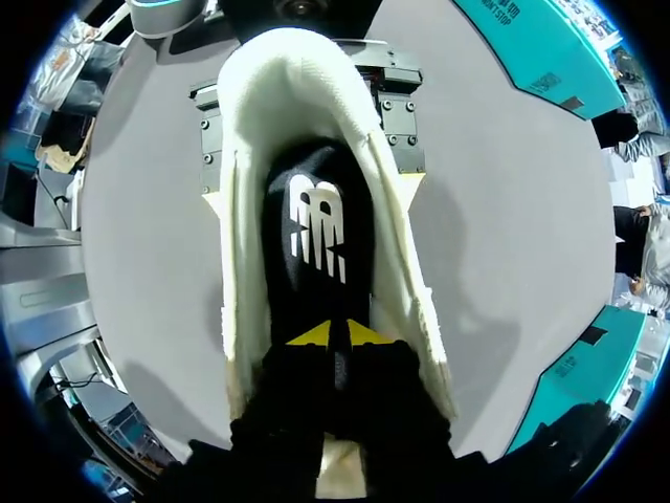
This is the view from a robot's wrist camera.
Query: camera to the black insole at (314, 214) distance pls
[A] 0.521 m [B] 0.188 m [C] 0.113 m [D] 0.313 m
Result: C
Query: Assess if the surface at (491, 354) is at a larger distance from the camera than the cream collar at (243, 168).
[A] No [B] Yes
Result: B
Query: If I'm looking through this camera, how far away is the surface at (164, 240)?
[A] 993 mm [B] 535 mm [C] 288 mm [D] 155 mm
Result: D
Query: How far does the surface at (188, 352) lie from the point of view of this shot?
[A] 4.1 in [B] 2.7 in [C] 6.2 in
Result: C
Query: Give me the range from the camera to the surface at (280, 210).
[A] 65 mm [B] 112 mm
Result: B
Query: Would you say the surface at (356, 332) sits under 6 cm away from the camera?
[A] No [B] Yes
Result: A
